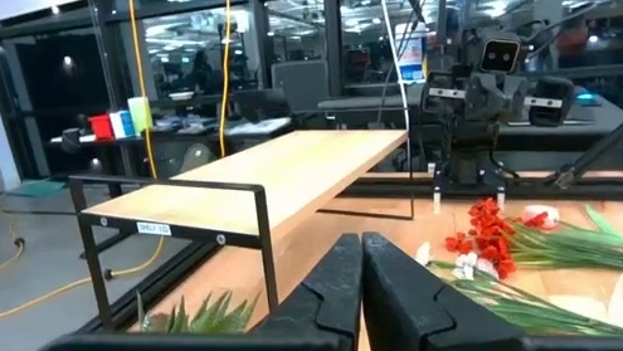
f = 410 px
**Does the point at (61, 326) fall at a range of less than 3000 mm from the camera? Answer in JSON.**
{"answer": true}

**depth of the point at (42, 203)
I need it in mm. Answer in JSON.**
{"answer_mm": 3951}

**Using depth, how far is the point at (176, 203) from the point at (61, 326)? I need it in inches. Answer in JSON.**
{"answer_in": 83.5}

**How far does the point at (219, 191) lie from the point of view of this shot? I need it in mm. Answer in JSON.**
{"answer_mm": 396}

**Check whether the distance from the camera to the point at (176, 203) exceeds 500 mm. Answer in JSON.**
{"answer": false}

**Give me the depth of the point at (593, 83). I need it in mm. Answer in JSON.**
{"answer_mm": 3277}

